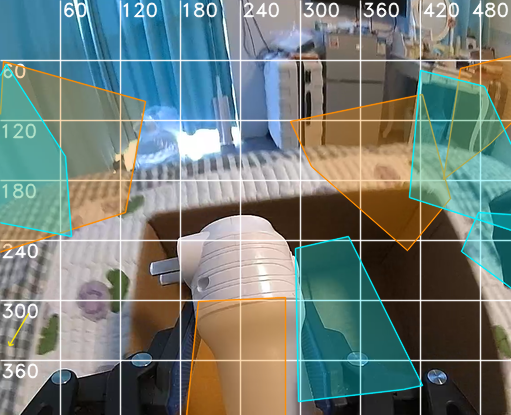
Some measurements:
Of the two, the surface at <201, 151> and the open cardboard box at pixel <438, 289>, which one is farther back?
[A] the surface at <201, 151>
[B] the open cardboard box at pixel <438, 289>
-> A
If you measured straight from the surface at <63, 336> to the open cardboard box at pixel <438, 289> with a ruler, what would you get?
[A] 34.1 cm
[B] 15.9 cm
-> A
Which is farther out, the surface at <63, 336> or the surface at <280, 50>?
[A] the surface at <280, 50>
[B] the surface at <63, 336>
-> A
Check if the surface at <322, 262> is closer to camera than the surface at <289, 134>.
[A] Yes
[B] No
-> A
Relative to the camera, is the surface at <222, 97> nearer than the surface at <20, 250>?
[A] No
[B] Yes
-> A
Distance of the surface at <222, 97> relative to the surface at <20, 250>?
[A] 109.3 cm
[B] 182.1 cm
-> B
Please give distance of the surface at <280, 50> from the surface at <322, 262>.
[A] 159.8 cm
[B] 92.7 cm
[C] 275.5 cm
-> A
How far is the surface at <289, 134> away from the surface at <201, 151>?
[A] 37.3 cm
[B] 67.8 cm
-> B
